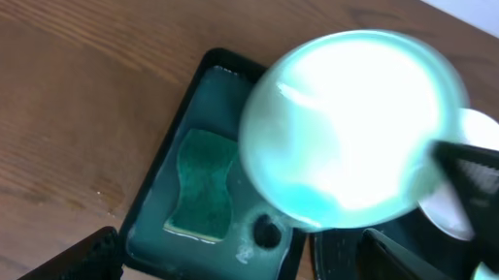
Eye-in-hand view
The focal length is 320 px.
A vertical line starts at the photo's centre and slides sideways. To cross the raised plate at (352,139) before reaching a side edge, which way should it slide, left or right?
right
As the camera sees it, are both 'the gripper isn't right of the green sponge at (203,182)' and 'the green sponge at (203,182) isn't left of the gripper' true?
no
